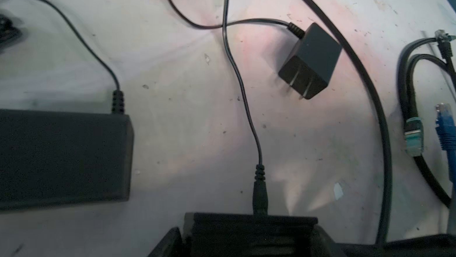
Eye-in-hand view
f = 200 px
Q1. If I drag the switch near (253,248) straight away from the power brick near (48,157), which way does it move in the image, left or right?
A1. right

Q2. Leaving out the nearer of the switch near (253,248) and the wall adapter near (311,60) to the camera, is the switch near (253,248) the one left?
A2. no

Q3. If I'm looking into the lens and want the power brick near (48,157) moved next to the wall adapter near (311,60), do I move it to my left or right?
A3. left

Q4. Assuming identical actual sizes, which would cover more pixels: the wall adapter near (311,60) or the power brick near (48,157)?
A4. the power brick

